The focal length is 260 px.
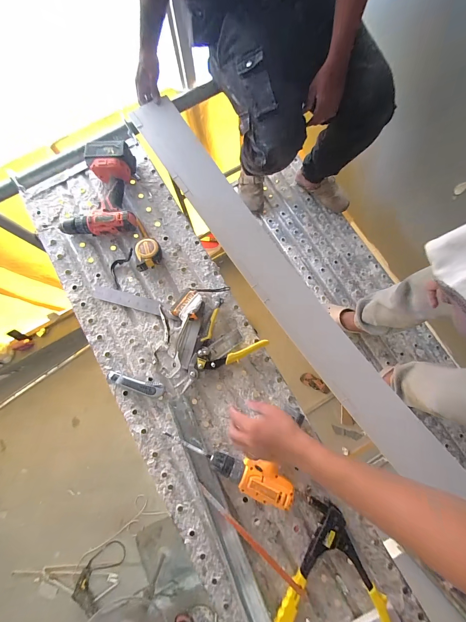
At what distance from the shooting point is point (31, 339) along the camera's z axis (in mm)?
2025

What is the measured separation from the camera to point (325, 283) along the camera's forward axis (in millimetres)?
1097

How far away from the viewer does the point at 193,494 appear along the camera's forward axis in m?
0.588

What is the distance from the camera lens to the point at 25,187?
0.777 meters

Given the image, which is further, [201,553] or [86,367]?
[86,367]

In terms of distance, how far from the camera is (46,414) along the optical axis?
2164 millimetres

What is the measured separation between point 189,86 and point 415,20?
74.4cm

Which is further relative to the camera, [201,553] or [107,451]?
[107,451]

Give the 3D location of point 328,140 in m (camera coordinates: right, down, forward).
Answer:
(0.309, -0.552, 0.832)

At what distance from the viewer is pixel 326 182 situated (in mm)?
1069

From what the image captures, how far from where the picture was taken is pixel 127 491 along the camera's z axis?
2062 mm

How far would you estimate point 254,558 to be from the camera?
562mm

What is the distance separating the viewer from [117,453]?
2.104 metres

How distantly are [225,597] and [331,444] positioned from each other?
168.8cm

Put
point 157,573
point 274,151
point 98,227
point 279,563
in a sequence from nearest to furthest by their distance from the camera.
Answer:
point 279,563 → point 98,227 → point 274,151 → point 157,573

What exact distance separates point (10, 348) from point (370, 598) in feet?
8.194

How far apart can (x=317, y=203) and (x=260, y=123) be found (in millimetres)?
532

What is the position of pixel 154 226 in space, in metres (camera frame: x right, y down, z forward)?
(-0.217, -0.231, 0.707)

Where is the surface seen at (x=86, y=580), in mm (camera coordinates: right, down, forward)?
(-1079, 1983, 1899)

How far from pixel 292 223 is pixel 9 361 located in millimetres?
2342

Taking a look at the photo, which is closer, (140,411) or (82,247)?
(140,411)

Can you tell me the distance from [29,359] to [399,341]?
2.738 m

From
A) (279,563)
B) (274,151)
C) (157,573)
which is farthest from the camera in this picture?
(157,573)
